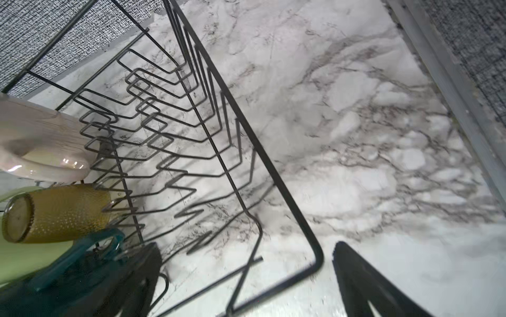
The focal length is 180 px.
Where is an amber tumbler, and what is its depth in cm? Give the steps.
Pixel: (57, 214)
Edge pixels: (53, 187), (59, 241)
Size in pixels = sqrt((59 - 53)^2 + (241 - 187)^2) = 54 px
Physical size ≈ 6.6 cm
Depth = focal length * physical size / size in pixels = 180 * 6.6 / 54 = 22.0 cm
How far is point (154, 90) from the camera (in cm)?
31.0
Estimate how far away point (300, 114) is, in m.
0.230
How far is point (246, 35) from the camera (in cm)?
27.4
